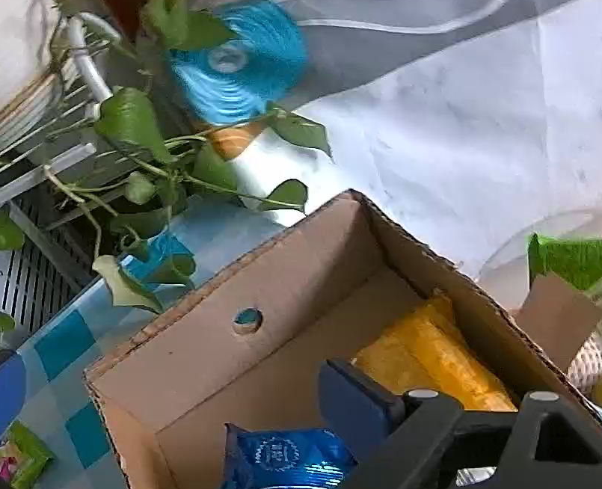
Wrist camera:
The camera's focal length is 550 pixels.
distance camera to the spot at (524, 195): 57 cm
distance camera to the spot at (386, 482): 7 cm
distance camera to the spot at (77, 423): 38 cm
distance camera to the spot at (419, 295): 33 cm
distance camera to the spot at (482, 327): 27 cm
